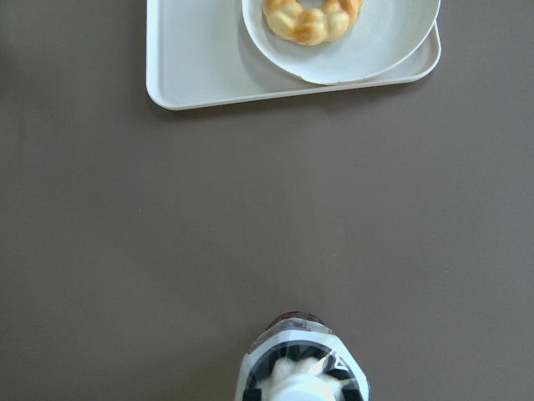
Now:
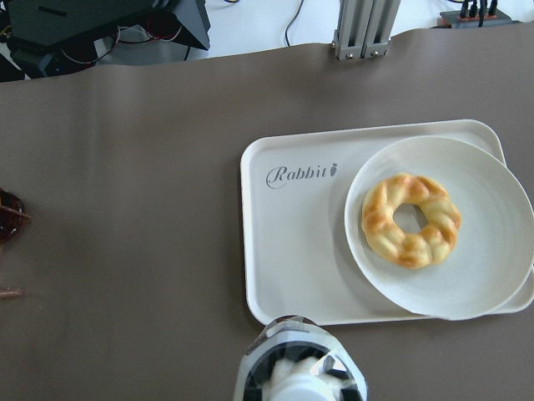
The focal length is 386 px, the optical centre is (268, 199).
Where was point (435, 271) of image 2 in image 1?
[338, 50]
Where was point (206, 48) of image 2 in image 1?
out of view
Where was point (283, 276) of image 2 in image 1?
[186, 68]
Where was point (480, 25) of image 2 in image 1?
out of view
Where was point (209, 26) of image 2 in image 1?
out of view
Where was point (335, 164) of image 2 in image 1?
out of view
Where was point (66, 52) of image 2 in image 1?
out of view
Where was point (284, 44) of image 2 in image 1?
out of view
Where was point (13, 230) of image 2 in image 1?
out of view
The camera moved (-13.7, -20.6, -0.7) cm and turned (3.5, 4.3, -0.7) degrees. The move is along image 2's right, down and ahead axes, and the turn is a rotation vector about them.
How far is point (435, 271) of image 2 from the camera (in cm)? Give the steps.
Same point in image 1: (338, 50)
Lens distortion: small
Corrected for the turn = (338, 50) rotated by (-3.5, -4.3, 0.7) degrees = (309, 79)
Parallax in y = 79 − 271 = -192 px
Pixels from centre = 79 − 199 = -120 px
Depth = (focal length × move down − pixels from centre × move ahead) ÷ parallax = (386 × (-20.6) − (-120) × (-0.7)) ÷ (-192) = (-7951.6 − 84) ÷ (-192) = -8035.6 ÷ (-192) = 41.9 cm
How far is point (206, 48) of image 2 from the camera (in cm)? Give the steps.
Same point in image 1: out of view, so can't triangulate
Depth by eye ≈ 64.3 cm
